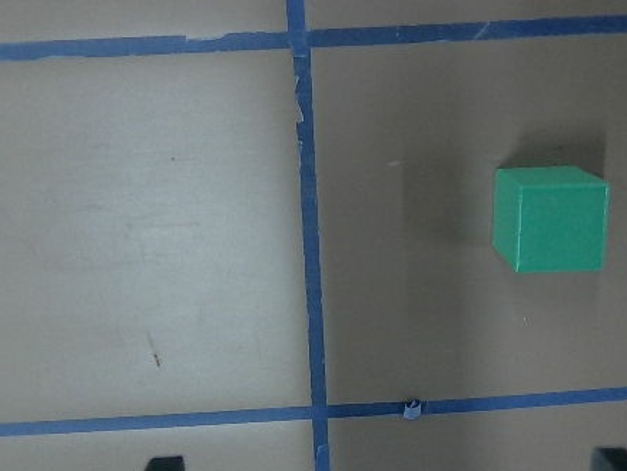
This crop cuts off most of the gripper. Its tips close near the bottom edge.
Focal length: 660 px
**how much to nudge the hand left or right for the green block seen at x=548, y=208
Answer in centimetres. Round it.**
right 11

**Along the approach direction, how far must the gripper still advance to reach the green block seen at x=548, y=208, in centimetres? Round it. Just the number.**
21

